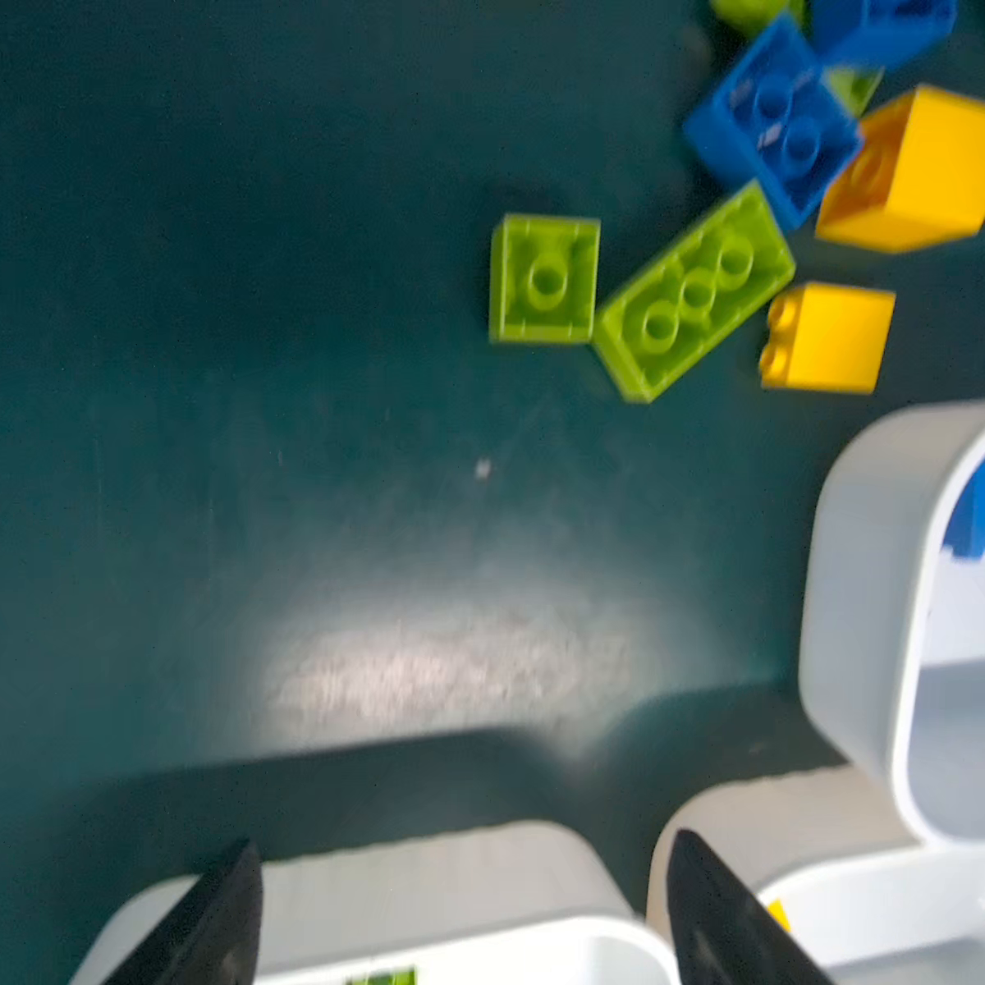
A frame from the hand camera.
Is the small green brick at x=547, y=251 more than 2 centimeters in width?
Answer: Yes.
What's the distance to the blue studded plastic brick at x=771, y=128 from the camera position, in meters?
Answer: 0.175 meters.
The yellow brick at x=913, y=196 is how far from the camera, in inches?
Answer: 7.0 inches.
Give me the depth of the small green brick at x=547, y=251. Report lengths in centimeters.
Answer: 17.6 centimeters.
